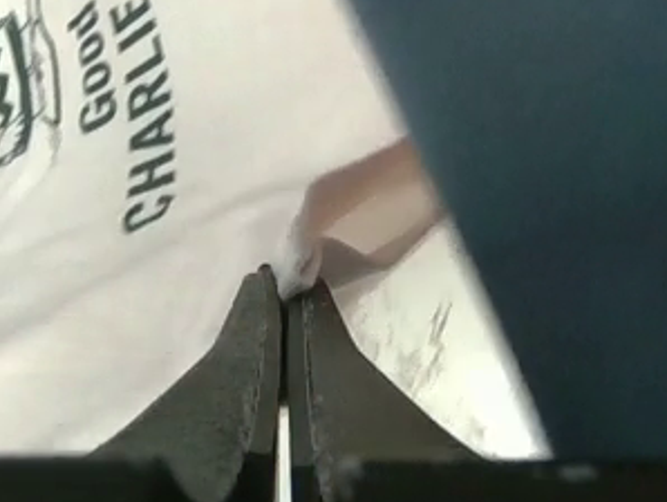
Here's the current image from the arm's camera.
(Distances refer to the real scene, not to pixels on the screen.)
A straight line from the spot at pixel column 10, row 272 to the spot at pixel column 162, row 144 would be 4 inches long.
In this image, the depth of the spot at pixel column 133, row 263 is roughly 14 inches.
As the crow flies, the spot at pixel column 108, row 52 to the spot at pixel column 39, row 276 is 4 inches.
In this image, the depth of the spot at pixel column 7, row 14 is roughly 18 inches.
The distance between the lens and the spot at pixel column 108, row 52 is 15 inches.
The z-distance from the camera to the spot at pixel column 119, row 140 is 15 inches.
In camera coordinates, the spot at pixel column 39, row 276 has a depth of 15 inches.
